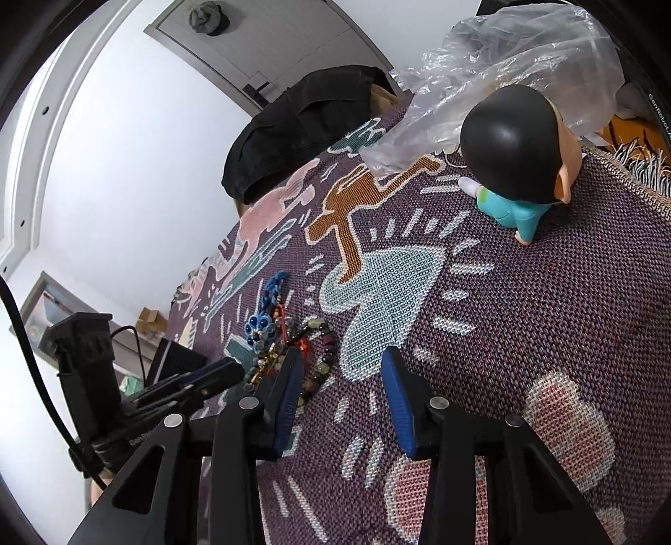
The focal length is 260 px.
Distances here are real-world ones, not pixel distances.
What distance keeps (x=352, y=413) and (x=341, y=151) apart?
0.383 m

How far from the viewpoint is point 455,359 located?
0.407 feet

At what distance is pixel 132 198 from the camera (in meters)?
1.402

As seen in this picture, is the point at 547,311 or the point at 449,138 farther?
the point at 449,138

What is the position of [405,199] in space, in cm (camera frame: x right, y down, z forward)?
(6.1, -8.3, 22.6)

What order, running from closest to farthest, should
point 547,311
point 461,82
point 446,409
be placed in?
point 446,409 → point 547,311 → point 461,82

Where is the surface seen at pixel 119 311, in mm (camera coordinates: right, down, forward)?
(-2431, 249, 2074)

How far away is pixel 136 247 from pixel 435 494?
7.955ft

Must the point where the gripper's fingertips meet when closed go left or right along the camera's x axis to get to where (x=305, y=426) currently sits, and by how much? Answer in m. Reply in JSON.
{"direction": "left", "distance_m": 0.025}

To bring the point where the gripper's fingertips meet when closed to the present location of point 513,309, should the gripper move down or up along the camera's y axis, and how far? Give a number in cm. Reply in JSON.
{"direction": "up", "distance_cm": 2.5}

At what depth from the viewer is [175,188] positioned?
1.468 meters

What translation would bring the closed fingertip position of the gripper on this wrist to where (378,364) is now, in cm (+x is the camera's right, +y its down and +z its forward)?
(2.3, 1.1, 2.7)

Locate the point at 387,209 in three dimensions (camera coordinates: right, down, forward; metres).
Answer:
(0.045, -0.076, 0.236)

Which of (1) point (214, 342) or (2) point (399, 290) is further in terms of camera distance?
(1) point (214, 342)

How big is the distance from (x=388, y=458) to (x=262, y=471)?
112 mm

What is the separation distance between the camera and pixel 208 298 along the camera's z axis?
0.463 meters

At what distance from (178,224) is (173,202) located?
187mm

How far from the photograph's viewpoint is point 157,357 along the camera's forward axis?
1.144 ft

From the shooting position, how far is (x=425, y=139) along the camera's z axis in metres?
0.158

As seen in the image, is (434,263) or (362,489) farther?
(434,263)

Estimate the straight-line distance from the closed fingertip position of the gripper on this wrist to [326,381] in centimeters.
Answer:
5.5

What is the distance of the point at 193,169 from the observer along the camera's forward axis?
1.419 metres

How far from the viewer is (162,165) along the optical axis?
52.31 inches

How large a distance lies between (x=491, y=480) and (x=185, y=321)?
0.600m

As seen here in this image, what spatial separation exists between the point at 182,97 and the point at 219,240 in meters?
1.141

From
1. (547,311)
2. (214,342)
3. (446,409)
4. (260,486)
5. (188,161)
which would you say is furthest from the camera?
(188,161)

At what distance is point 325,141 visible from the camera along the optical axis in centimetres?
51.3
